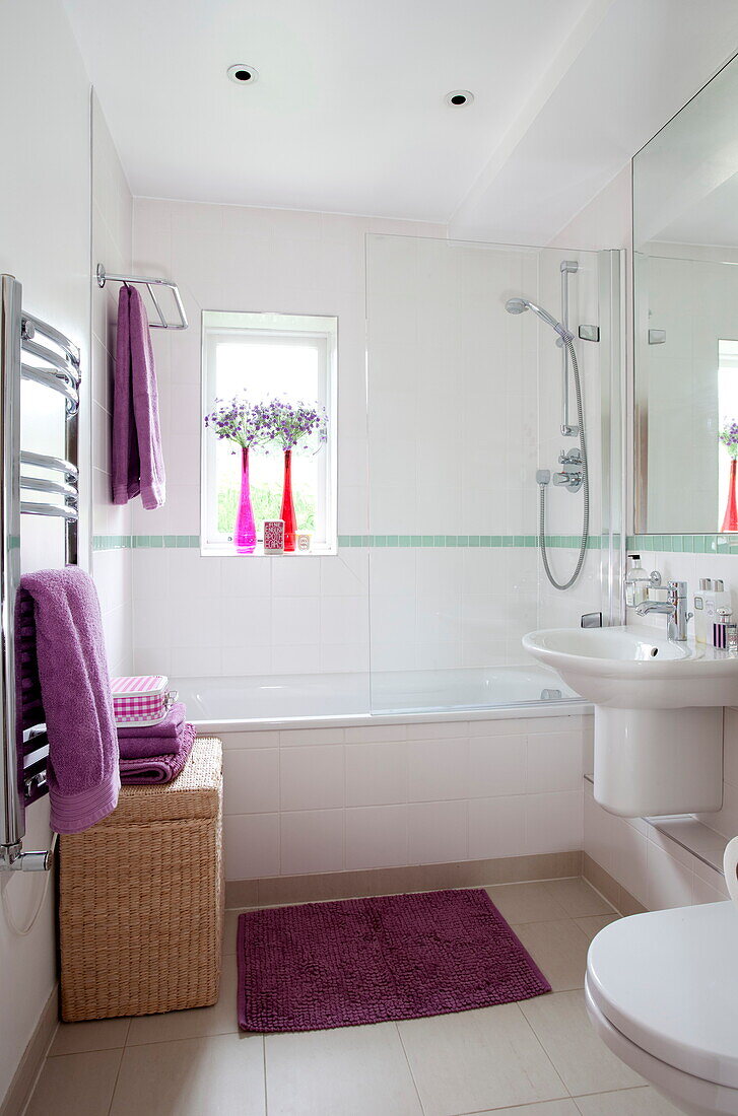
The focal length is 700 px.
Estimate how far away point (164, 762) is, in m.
1.804
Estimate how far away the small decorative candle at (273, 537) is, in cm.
312.9
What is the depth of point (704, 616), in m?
1.933
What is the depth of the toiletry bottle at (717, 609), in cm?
188.6
